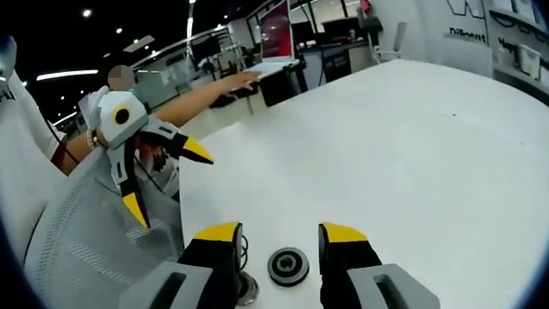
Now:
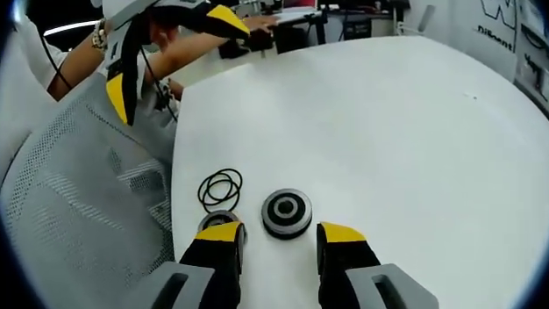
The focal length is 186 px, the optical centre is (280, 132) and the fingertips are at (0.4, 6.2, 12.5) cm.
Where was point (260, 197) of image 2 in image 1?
[265, 257]
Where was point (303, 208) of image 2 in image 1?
[301, 262]
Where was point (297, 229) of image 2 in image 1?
[297, 278]
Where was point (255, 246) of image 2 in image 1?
[265, 293]
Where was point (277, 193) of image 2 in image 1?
[278, 252]
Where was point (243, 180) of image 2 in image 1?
[248, 242]
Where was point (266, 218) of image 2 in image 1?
[271, 272]
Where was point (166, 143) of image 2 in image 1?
[170, 206]
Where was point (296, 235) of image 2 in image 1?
[298, 282]
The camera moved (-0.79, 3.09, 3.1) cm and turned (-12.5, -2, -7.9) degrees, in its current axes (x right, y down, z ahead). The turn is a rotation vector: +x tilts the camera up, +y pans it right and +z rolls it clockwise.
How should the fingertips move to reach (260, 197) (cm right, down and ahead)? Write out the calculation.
In image 1: (265, 257)
Lens distortion: too large to triangulate
Depth ≈ 17.4 cm
Right of the camera ≈ -2.0 cm
Down from the camera ≈ 6.5 cm
Offset = (right, down, depth) - fingertips = (-2.0, 6.5, 17.4) - (0.4, 6.2, 12.5) = (-2.4, 0.3, 4.9) cm
If I closed now, would that point be between the fingertips? no
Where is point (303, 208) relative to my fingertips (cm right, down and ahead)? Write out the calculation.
In image 1: (301, 262)
Lens distortion: too large to triangulate
Depth ≈ 13.9 cm
Right of the camera ≈ 1.9 cm
Down from the camera ≈ 6.1 cm
Offset = (right, down, depth) - fingertips = (1.9, 6.1, 13.9) - (0.4, 6.2, 12.5) = (1.5, -0.1, 1.4) cm
If I closed now, would that point be between the fingertips? maybe
